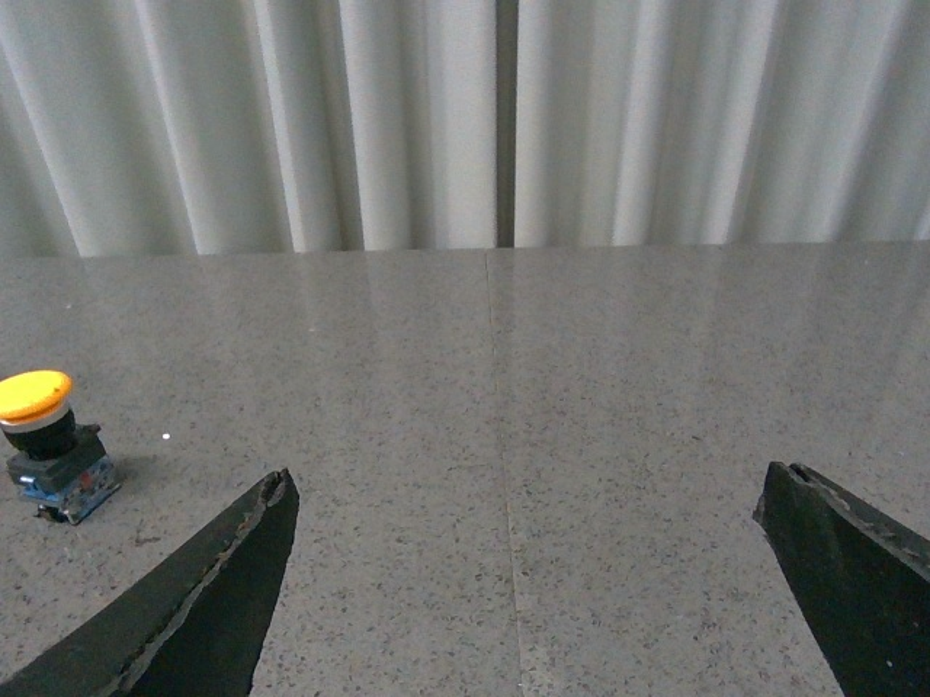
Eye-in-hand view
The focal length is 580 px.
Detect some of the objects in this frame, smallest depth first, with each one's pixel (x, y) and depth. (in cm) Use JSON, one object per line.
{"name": "small bottle with orange cap", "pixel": [60, 465], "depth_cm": 28.8}
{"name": "white curtain", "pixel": [128, 127], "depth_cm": 63.7}

